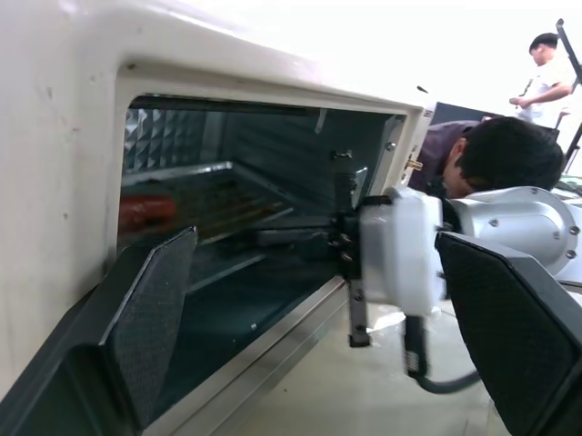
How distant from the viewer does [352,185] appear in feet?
0.760

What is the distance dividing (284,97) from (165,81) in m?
0.053

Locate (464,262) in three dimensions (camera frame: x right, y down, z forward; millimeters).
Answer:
(43, 11, 88)

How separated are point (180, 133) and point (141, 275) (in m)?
0.360

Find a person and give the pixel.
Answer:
[496, 154]

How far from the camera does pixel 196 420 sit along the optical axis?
0.544ft

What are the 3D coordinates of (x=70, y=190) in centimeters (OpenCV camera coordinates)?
(-4.7, -0.6, 7.6)

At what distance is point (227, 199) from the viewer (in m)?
0.401

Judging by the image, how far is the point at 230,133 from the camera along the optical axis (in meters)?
0.444

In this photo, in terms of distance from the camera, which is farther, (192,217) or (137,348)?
(192,217)

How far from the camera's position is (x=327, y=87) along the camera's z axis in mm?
146

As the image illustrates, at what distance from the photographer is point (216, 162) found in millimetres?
450

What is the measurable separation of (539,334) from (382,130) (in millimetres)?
250

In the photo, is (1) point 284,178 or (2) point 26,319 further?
(1) point 284,178

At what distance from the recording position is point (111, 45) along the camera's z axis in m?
0.074

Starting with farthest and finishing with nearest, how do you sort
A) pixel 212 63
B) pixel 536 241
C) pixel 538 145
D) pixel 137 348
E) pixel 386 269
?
pixel 538 145
pixel 536 241
pixel 386 269
pixel 212 63
pixel 137 348

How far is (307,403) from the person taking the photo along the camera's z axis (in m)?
0.240
